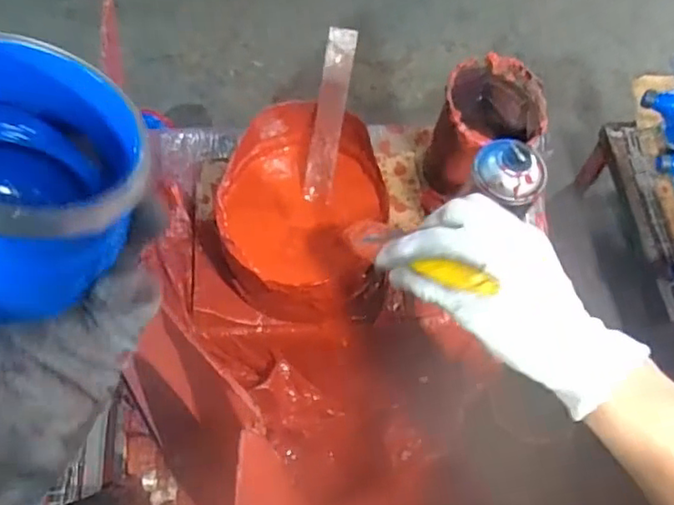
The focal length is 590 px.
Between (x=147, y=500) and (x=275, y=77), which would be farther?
(x=275, y=77)

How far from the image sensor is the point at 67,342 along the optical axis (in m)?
0.240

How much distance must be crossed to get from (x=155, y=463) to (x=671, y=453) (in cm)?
60.1

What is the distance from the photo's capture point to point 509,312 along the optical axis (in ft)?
1.229

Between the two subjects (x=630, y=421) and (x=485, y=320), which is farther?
(x=485, y=320)

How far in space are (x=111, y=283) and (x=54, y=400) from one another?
0.190ft

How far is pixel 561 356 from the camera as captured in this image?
1.163 feet

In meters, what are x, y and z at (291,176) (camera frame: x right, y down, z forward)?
(-0.044, -0.074, 0.576)

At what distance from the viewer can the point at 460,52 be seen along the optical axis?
42.77 inches

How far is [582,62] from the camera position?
109.6 centimetres

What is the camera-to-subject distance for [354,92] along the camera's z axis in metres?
1.019

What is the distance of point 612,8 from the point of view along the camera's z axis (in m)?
1.164

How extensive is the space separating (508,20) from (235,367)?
0.874 m

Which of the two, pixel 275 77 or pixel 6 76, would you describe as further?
pixel 275 77

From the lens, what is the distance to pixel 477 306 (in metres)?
0.378

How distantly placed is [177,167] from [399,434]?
0.386 meters

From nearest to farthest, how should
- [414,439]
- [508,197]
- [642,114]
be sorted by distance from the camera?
[508,197], [414,439], [642,114]

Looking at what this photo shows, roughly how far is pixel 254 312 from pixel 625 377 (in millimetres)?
354

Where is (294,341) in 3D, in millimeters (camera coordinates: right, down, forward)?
(-44, 92, 612)

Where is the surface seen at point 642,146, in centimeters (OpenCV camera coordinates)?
(44.0, -15.3, 85.4)

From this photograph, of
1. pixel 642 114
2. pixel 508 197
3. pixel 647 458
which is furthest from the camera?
pixel 642 114

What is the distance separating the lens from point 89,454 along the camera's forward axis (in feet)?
2.083

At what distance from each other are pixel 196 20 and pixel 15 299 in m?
0.971
